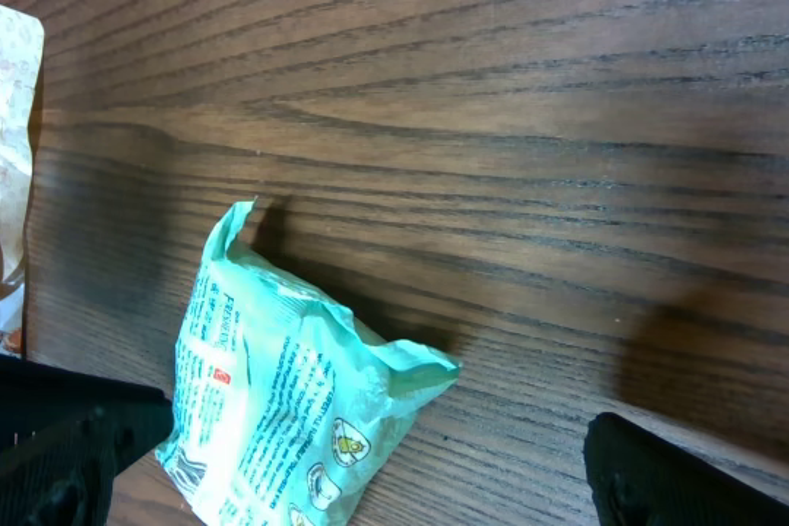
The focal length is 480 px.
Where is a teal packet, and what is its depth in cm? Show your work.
Location: (301, 393)
Edge pixels: (183, 327), (373, 475)
Size in pixels = sqrt((373 - 183)^2 + (475 - 327)^2) = 241 px
Physical size ≈ 6.7 cm
Depth = focal length * physical size / size in pixels = 480 * 6.7 / 241 = 13.3 cm
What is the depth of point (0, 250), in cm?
22.7
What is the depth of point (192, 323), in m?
0.135
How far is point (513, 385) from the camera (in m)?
0.118
